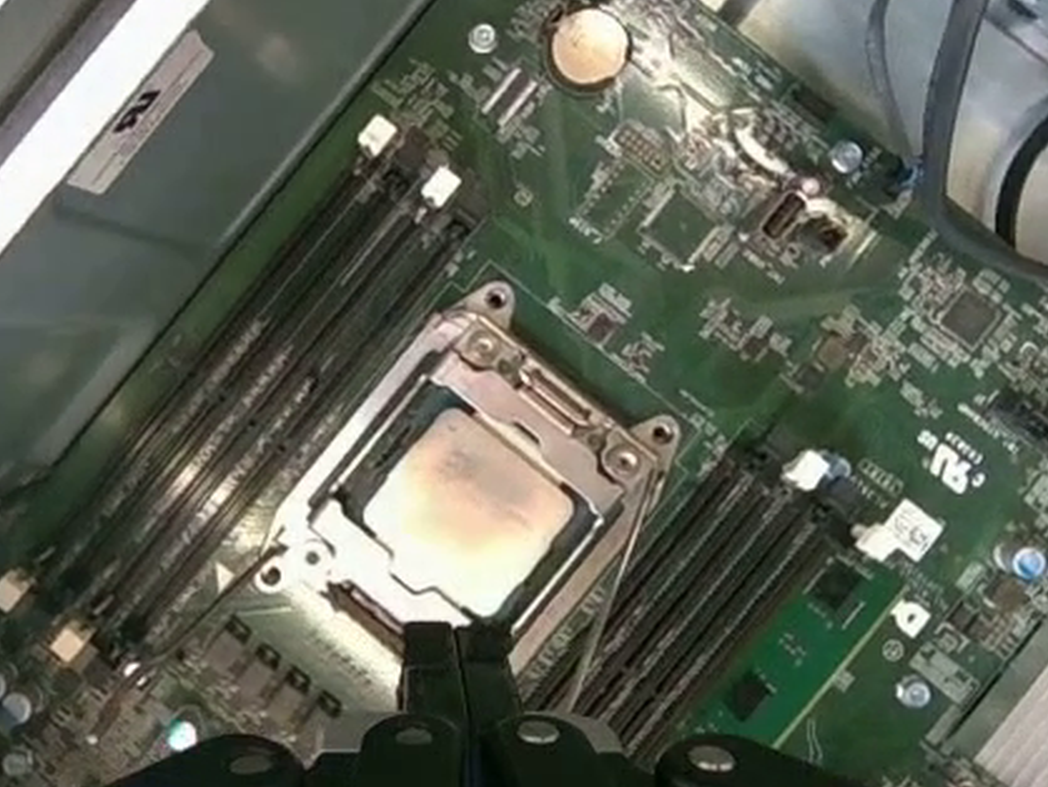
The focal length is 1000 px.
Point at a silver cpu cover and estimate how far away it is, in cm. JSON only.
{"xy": [477, 492], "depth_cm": 25.3}
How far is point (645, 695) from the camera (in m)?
0.256
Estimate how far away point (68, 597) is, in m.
0.253
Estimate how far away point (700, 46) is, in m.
0.264
